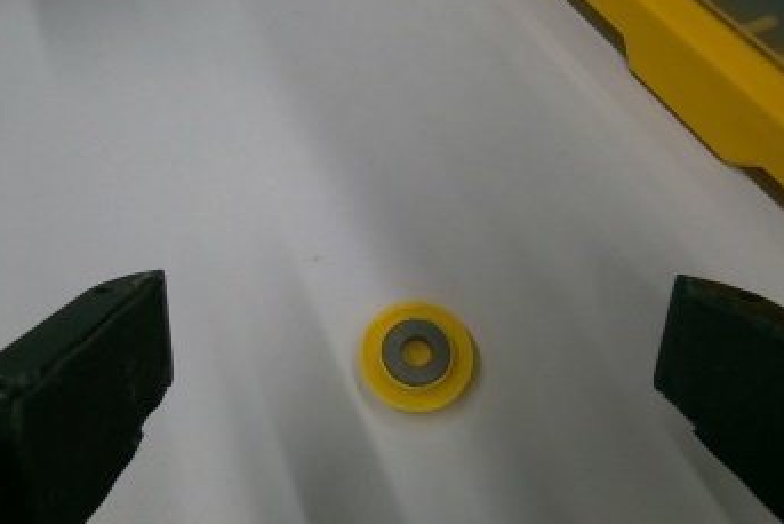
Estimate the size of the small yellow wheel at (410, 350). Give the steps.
Physical size: about 2.9 cm
Opposite edges: (377, 317), (456, 396)
Apparent size = sqrt((456 - 377)^2 + (396 - 317)^2) = 112 px
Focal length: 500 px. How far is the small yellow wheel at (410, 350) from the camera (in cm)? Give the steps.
Depth = focal length * physical size / apparent size = 500 * 2.9 / 112 = 12.9 cm
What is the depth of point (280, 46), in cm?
19.8
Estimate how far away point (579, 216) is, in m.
0.15
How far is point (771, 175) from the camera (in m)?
0.16
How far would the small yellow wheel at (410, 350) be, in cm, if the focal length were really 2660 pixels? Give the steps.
Depth = focal length * physical size / apparent size = 2660 * 2.9 / 112 = 68.9 cm
